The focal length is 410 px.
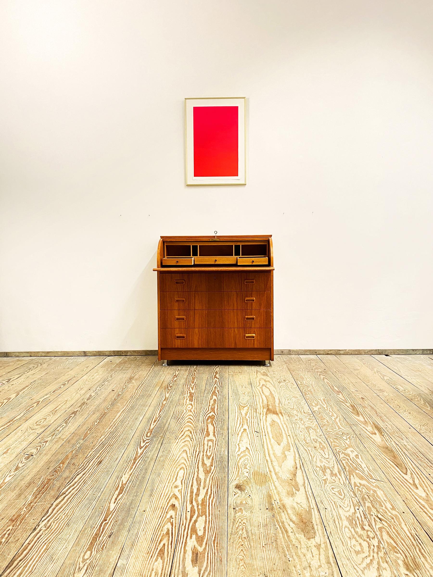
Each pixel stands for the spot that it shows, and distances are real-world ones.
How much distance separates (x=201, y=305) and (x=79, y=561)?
80.3 inches

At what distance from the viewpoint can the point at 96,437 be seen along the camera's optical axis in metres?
1.88

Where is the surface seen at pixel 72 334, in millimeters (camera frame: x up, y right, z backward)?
(-388, -1223, -3434)

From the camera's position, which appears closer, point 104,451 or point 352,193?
point 104,451

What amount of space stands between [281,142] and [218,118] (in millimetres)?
541

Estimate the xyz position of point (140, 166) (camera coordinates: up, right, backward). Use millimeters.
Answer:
(996, -624, -3322)

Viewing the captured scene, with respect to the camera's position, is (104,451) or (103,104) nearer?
(104,451)

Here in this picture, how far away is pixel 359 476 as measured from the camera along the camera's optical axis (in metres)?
1.53

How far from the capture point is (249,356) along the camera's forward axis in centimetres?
306

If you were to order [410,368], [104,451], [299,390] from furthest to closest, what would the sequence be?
[410,368]
[299,390]
[104,451]

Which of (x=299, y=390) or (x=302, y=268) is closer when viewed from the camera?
(x=299, y=390)

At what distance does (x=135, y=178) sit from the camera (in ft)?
10.9

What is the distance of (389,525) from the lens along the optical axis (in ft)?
4.07

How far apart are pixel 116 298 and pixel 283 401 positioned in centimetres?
172

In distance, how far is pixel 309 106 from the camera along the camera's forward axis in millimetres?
3252

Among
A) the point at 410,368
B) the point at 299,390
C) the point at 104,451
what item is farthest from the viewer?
the point at 410,368

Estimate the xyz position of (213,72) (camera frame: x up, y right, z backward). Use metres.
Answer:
(1.73, -0.03, -3.25)

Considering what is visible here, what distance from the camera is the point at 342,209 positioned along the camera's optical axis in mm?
3326

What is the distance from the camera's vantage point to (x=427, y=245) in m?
3.35

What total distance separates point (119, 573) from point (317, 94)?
335 cm

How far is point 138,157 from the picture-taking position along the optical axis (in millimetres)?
3314

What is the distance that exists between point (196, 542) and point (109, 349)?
2.42 meters

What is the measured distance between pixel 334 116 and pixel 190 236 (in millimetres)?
1508
